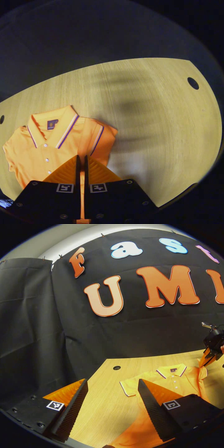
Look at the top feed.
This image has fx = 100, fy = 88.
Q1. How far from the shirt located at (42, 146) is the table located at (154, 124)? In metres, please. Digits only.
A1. 0.290

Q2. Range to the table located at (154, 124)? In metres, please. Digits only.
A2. 0.220

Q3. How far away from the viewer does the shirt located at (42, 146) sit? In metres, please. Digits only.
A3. 0.202

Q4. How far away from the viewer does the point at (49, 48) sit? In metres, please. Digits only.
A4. 0.176

